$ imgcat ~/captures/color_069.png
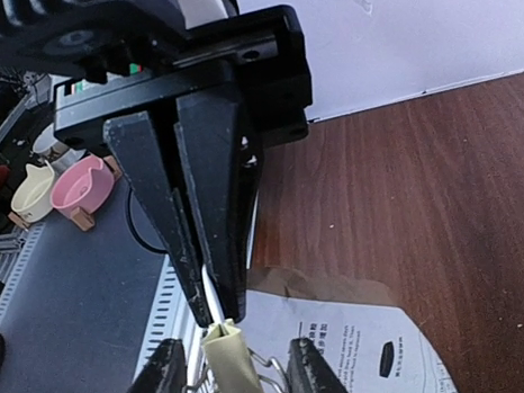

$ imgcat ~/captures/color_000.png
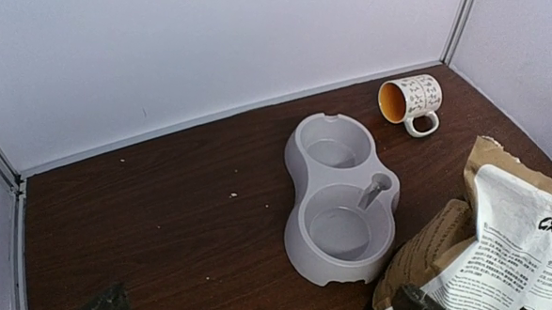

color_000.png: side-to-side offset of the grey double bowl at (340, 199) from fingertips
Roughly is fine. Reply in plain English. I need to move sideways to line up with the grey double bowl at (340, 199), and the move is 12cm right.
